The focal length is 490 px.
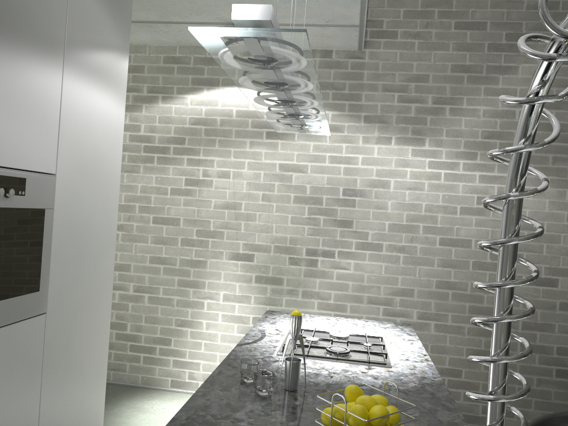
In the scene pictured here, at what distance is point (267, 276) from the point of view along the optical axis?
4.16m

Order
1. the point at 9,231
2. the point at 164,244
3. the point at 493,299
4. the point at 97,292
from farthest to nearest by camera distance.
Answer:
the point at 164,244 → the point at 493,299 → the point at 97,292 → the point at 9,231

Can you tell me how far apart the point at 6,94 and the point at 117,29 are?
1108 millimetres

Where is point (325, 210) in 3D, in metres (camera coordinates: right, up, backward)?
(0.34, 0.02, -4.10)

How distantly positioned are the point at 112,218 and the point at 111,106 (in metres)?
0.69

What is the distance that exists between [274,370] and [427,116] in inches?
111

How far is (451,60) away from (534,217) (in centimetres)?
141

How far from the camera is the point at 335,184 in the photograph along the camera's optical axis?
4092mm

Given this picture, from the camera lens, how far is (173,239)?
427 cm

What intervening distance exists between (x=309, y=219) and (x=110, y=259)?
65.7 inches

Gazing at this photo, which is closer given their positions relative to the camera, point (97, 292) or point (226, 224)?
point (97, 292)

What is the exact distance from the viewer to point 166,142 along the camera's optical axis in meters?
4.29

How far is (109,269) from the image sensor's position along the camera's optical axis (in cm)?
312

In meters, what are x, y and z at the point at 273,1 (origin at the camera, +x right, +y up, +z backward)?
(-0.07, 1.40, -3.26)

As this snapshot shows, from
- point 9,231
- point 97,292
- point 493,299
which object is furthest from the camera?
point 493,299

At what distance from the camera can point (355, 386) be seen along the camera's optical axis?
54.4 inches

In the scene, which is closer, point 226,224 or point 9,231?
point 9,231

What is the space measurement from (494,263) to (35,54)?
136 inches

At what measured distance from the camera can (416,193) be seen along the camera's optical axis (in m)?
4.01

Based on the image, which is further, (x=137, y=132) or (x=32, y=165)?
(x=137, y=132)

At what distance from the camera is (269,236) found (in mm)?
4162

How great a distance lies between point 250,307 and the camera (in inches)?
165

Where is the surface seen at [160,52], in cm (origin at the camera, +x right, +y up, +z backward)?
(-108, 140, -430)
